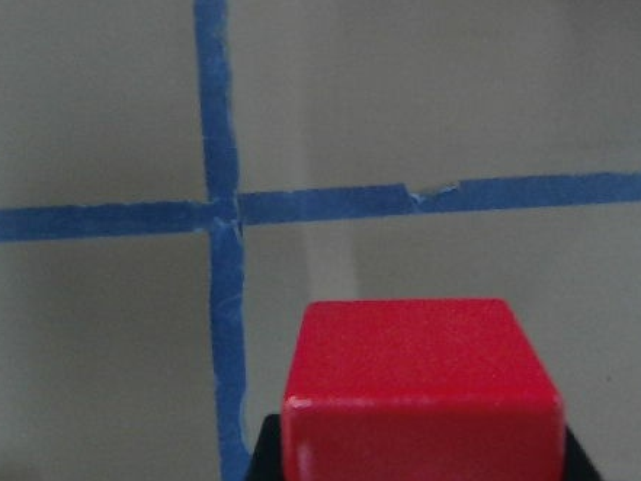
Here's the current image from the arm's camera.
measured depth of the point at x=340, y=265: 20.5 cm
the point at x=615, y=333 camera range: 21.4 cm
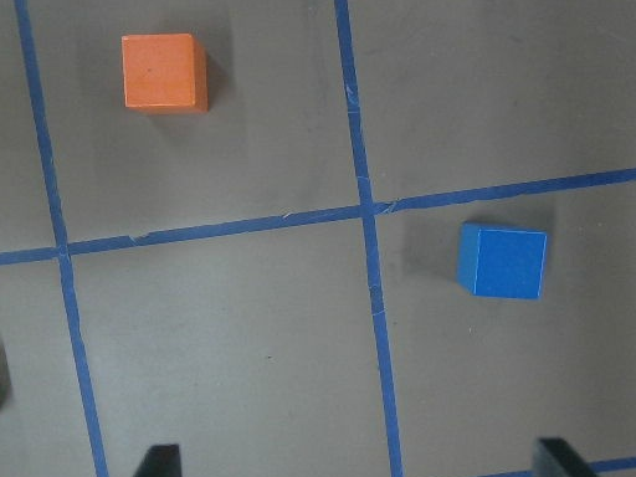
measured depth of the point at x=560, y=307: 46.3 cm
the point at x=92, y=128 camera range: 44.6 cm
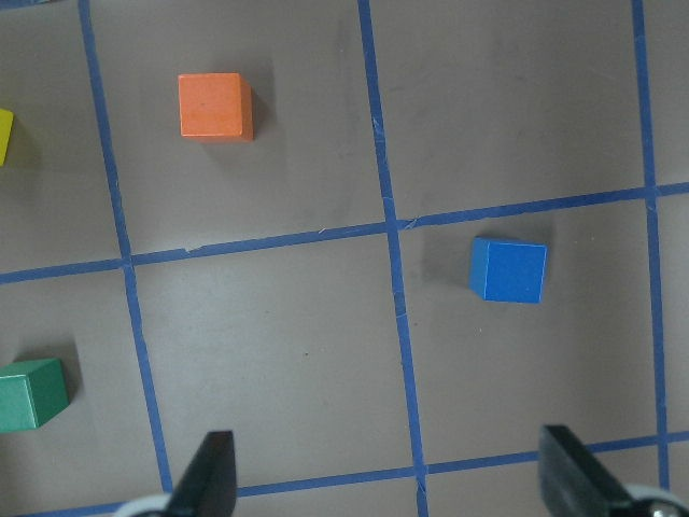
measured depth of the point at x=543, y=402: 47.3 cm
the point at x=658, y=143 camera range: 44.2 cm
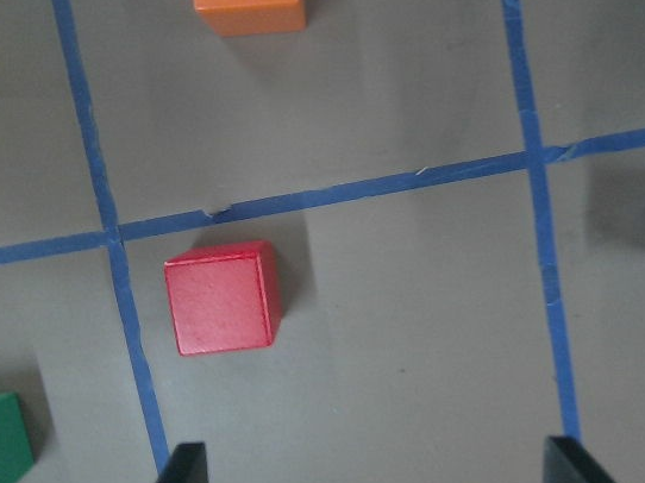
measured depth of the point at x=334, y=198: 31.3 cm
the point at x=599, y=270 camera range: 31.1 cm
